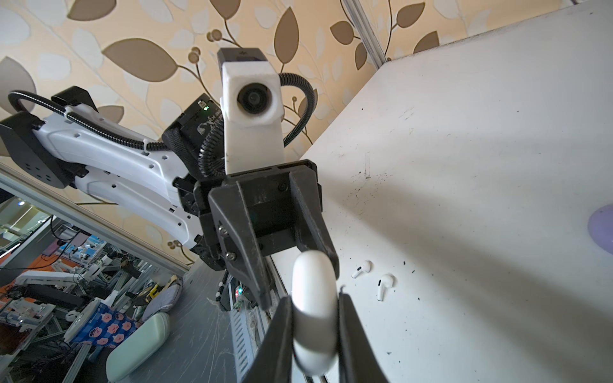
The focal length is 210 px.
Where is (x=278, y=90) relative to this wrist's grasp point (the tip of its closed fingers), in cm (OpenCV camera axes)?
(-2.1, -10.5, 3.7)

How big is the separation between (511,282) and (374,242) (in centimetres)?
16.6

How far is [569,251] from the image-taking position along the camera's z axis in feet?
0.661

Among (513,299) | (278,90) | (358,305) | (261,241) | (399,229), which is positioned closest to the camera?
(278,90)

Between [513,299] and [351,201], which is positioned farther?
[351,201]

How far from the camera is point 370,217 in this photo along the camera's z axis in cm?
38.2

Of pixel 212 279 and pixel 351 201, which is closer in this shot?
pixel 351 201

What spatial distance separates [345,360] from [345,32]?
0.919 meters

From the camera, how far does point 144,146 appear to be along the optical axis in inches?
11.52

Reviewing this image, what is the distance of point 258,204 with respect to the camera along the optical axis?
17.1 centimetres

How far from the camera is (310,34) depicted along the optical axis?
728 mm

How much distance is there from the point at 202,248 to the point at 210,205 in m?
0.285

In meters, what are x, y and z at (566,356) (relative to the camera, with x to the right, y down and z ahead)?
(0.197, 0.126, 0.168)

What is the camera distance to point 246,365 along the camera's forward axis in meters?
0.347

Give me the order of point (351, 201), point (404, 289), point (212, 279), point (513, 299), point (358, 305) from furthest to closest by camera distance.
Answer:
point (212, 279), point (351, 201), point (358, 305), point (404, 289), point (513, 299)

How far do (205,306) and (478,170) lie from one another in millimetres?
631

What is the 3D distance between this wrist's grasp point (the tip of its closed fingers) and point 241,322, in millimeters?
404

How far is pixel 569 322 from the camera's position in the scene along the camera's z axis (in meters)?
0.177

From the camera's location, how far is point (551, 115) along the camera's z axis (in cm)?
29.0

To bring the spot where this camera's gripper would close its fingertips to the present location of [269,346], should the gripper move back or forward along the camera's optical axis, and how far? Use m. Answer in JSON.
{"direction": "back", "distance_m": 0.029}

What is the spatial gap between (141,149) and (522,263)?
1.537 feet

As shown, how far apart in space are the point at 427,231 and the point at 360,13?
2.529ft

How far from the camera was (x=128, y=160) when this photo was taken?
0.278 m

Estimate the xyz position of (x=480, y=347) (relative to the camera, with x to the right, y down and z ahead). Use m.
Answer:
(0.155, 0.142, 0.200)

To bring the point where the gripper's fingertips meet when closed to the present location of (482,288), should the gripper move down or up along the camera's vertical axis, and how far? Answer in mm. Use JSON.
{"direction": "down", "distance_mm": 51}

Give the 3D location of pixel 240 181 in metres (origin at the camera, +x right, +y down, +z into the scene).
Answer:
(-0.055, -0.003, 0.160)
